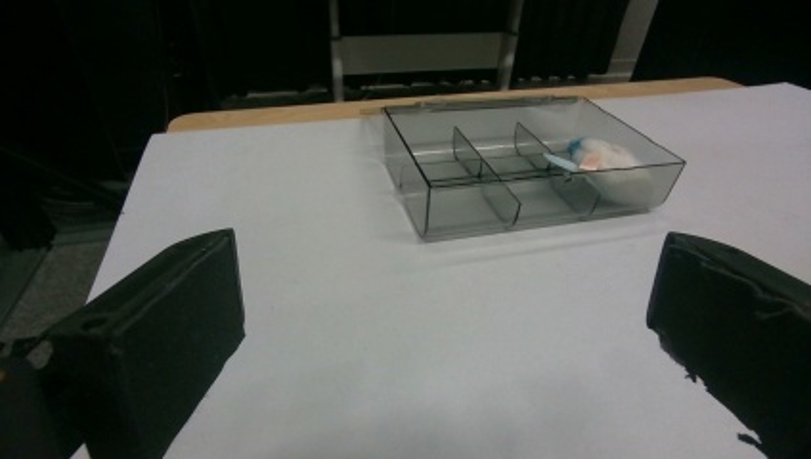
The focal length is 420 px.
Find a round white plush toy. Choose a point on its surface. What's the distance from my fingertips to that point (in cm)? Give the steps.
Where the fingertips would meet: pixel (441, 257), depth ≈ 11.4 cm
Round white plush toy: pixel (620, 178), depth ≈ 27.0 cm
Forward = object depth − fingertip depth = 27.0 − 11.4 = 15.6 cm
Right of the fingertips ≈ 13.1 cm
Down from the fingertips ≈ -4.1 cm
Straight-line distance = √(forward² + right² + down²) = √(15.6² + 13.1² + (-4.1)²) = 20.8 cm
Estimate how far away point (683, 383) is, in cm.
19.3
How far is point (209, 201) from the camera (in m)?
0.298
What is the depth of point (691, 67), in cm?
88.6
